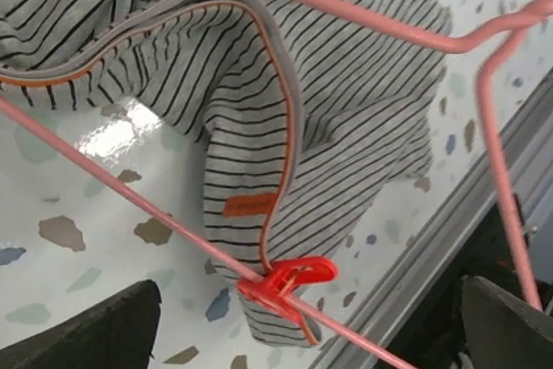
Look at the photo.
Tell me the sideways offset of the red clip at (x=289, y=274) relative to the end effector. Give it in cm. left: 1.2 cm
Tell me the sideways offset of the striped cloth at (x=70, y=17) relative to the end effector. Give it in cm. left: 8.7 cm
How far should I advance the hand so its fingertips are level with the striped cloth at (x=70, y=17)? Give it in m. 0.088 m
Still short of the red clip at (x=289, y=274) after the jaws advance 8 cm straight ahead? nope
